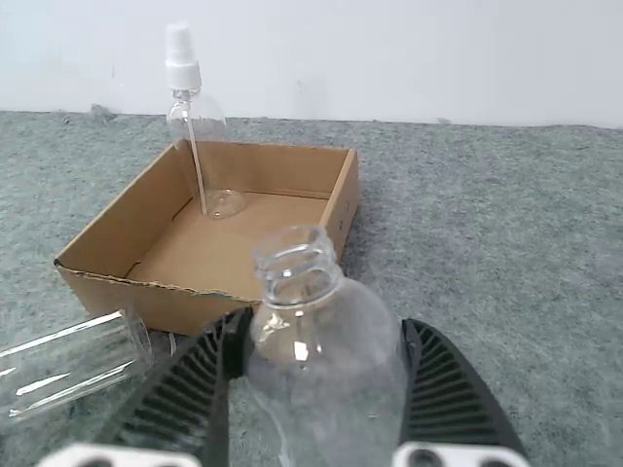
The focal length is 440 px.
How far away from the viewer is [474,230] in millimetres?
336

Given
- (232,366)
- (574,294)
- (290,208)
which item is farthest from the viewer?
(290,208)

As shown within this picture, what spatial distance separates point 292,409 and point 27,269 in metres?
0.333

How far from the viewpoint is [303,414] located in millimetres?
114

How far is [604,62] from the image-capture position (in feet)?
1.288

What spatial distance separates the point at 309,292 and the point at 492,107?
15.85 inches

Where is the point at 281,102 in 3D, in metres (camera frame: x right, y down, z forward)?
(-0.044, -0.148, 0.494)

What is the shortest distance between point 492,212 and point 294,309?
27.7 centimetres

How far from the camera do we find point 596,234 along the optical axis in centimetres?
31.9

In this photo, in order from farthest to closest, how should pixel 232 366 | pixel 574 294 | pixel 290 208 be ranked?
1. pixel 290 208
2. pixel 574 294
3. pixel 232 366

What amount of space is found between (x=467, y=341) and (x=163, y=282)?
0.220 m

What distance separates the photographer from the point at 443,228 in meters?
0.341

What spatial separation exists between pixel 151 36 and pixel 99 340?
1.103 ft

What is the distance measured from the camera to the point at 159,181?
362mm

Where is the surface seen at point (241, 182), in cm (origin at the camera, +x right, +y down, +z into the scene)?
(-6.9, -4.5, 38.6)

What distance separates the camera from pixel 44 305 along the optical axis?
32.2 centimetres

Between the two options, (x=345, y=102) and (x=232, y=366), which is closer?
(x=232, y=366)

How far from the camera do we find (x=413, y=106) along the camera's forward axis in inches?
18.32

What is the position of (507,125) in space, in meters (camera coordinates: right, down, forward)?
(0.192, -0.111, 0.452)

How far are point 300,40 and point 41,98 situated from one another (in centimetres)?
35.6

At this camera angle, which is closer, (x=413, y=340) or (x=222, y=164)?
(x=413, y=340)

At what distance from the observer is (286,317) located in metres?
0.116

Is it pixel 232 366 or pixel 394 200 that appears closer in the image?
pixel 232 366
